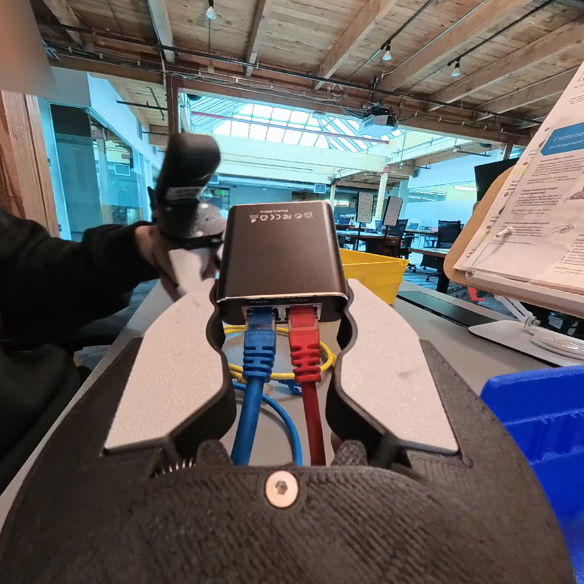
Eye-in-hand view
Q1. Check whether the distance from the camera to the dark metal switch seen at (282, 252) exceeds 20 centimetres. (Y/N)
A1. N

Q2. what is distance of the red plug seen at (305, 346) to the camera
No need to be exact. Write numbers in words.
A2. ten centimetres

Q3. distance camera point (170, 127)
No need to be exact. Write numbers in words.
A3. four hundred sixty-eight centimetres

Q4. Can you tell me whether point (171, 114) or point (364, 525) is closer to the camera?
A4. point (364, 525)

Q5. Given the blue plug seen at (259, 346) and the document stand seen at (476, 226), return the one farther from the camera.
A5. the document stand

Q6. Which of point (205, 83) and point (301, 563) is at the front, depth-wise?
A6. point (301, 563)

